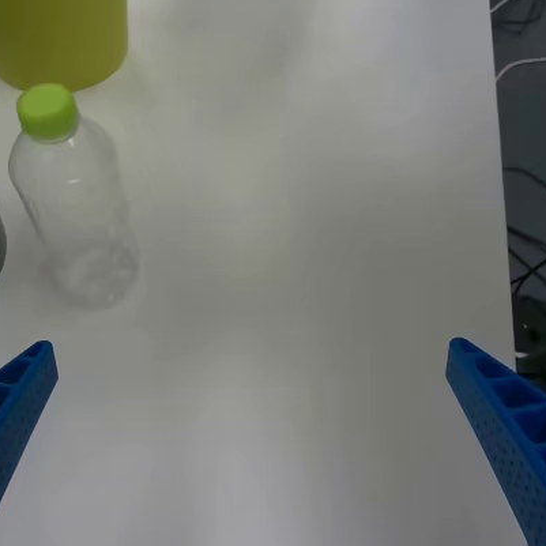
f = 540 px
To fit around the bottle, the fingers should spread 6.0 centimetres.
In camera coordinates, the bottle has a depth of 32.7 centimetres.
